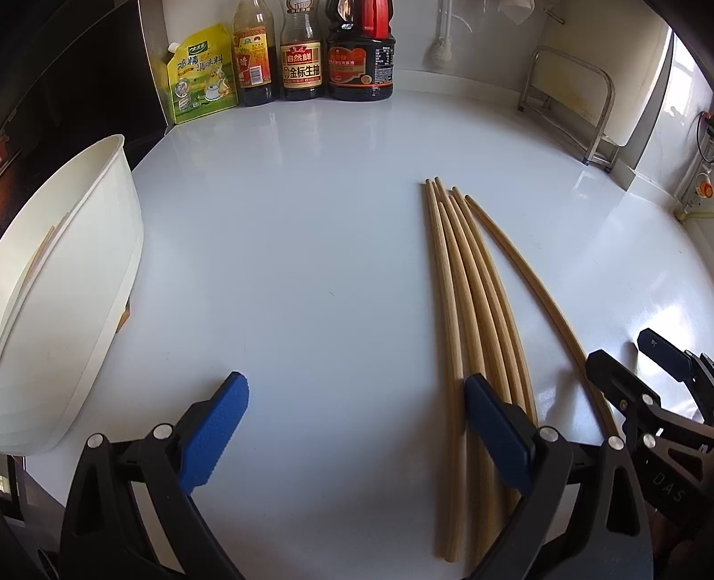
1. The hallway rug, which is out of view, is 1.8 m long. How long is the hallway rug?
1.8 m
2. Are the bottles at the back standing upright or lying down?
The bottles are standing upright.
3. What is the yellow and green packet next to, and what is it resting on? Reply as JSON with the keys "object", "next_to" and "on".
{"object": "yellow and green packet", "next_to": "a bottle", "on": "white countertop"}
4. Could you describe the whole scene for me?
A glossy white countertop holds a bundle of long wooden sticks, with a white plastic container at the left. Bottles and a colourful packet are lined up against the back wall, and a white board stands in a metal rack at the back right. Black gripper jaws with blue pads reach in from the bottom of the view.
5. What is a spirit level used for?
A spirit level is used to check whether a surface is perfectly horizontal or vertical.
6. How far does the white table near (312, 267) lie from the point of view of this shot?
15.4 centimeters
